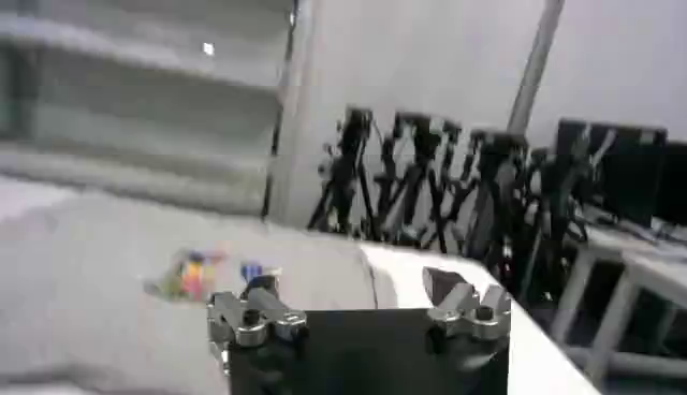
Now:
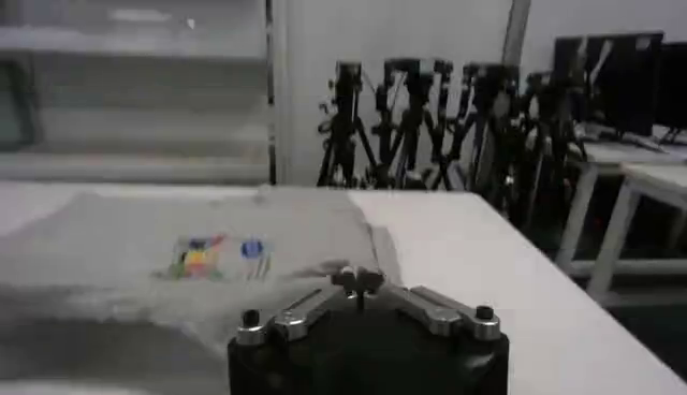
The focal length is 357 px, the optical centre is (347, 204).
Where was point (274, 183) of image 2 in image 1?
[265, 215]
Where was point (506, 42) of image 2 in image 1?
[513, 113]
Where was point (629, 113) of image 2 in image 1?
[629, 202]
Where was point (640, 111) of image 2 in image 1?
[639, 201]
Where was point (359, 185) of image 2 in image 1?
[352, 232]
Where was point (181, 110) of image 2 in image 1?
[184, 127]
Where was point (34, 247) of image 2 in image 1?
out of view
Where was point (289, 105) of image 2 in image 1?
[293, 141]
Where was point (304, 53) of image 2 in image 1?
[317, 93]
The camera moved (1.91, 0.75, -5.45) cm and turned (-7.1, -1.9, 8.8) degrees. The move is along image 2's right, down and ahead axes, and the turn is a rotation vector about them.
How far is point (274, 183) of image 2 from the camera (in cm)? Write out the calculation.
Same point in image 1: (265, 215)
Lens distortion: small
With the camera's turn undone = (265, 215) rotated by (7.1, 1.9, -8.8) degrees = (276, 182)
Shift in x = 276 - 274 = 2 px, too small to triangulate
Estimated depth: about 106.5 cm
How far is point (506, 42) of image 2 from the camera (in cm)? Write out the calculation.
Same point in image 1: (513, 113)
Lens distortion: small
With the camera's turn undone = (513, 113) rotated by (7.1, 1.9, -8.8) degrees = (515, 35)
Shift in x = 515 - 506 = 9 px, too small to triangulate
Estimated depth: about 169.9 cm
